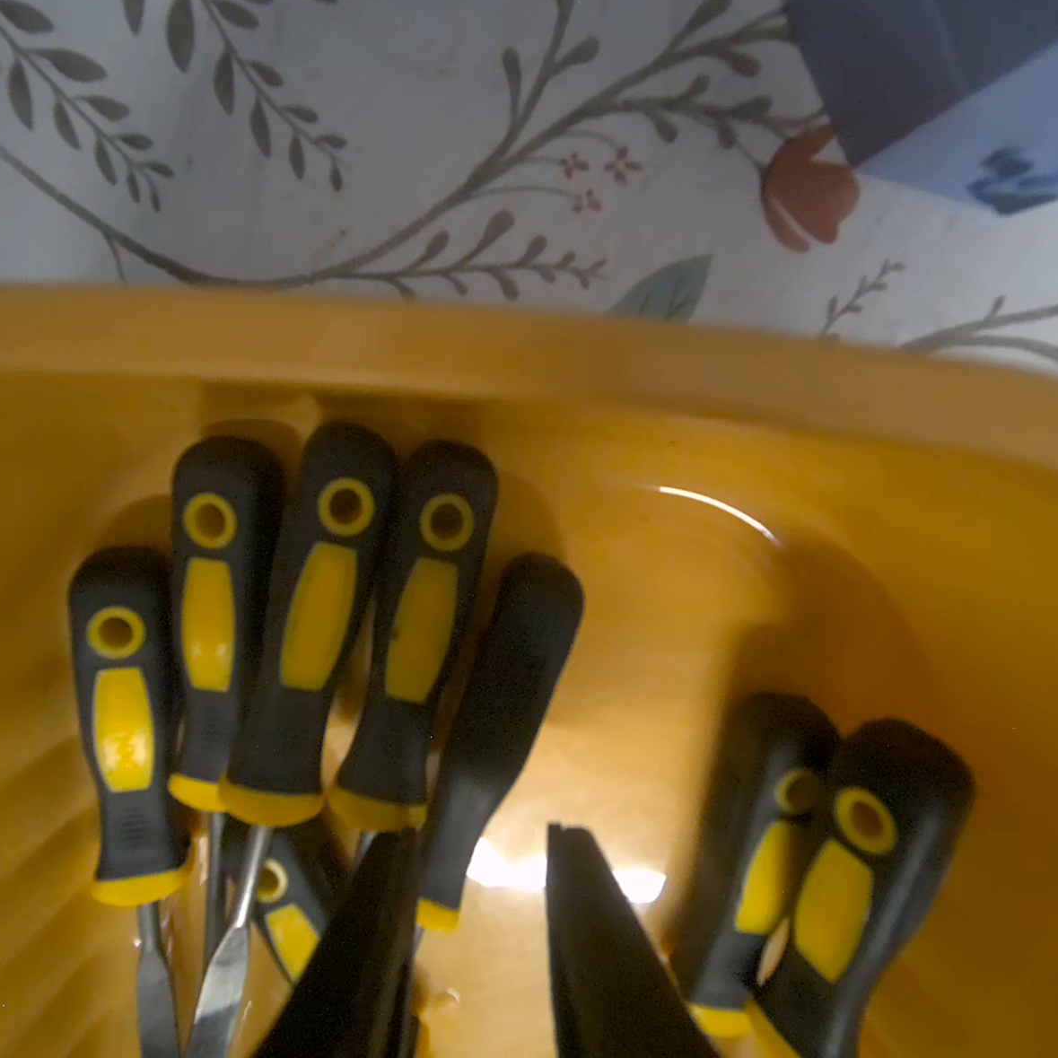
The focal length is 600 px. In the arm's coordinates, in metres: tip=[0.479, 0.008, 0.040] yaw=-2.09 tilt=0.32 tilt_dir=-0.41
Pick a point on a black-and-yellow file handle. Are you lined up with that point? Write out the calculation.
Black-and-yellow file handle: at (901, 791)
Going straight down, the gripper lands at: (474, 835)
Gap right in the image ≈ 0.062 m
Gap up in the image ≈ 0.015 m
Image right, in the arm's axes = (cos(yaw), sin(yaw)) = (cos(-2.09), sin(-2.09)) = (-0.496, -0.868)
Image up, in the arm's axes = (-sin(yaw), cos(yaw)) = (0.868, -0.496)
Move = gap right × image right + gap up × image up = 0.062 × (-0.496, -0.868) + 0.015 × (0.868, -0.496) = (-0.018, -0.061) m
Target = tip + move = (0.479, 0.008) + (-0.018, -0.061) = (0.461, -0.053) m
Distance to move = √((-0.018)² + (-0.061)²) = 0.064 m
Lined up (within 0.02 m)? 0.064 ≥ 0.02, so no
